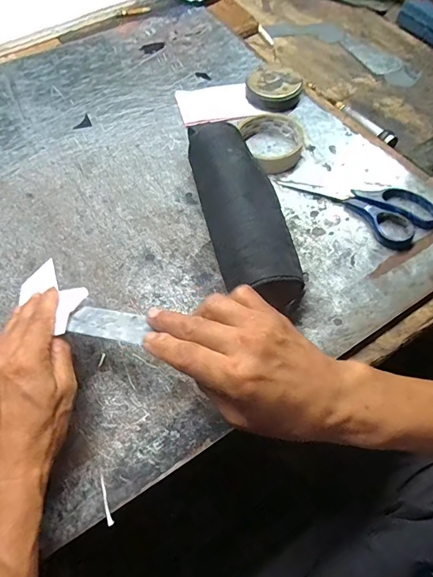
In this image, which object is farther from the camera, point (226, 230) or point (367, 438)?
point (226, 230)

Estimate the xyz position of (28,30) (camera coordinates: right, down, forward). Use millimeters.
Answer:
(-294, -403, 628)

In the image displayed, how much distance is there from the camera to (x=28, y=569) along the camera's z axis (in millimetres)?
254

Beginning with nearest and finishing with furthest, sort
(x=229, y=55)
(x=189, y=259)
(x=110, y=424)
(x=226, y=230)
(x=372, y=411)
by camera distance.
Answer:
(x=372, y=411)
(x=110, y=424)
(x=226, y=230)
(x=189, y=259)
(x=229, y=55)

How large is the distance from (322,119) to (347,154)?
7.0cm

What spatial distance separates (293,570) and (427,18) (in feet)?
2.736

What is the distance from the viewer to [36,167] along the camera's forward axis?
0.498 meters

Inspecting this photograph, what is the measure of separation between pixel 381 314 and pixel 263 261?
13.5cm

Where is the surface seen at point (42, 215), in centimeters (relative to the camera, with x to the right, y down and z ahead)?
(-20.0, -8.4, 46.3)

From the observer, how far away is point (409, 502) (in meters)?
0.463

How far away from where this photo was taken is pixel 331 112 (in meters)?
0.550

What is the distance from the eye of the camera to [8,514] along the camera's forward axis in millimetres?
262

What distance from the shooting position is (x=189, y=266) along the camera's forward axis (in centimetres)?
43.0

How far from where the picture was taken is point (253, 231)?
36.8 centimetres

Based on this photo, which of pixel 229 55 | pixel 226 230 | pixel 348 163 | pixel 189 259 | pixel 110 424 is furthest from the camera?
pixel 229 55

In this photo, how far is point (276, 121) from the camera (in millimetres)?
524

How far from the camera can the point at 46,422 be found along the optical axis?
29.1cm

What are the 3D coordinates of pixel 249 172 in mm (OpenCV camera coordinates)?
(34, -119, 412)

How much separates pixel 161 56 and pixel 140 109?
12.7 cm

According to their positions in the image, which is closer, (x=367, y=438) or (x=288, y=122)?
(x=367, y=438)

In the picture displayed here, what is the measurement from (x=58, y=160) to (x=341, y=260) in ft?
1.195

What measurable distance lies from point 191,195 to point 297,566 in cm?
43.9

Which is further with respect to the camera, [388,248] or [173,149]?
[173,149]
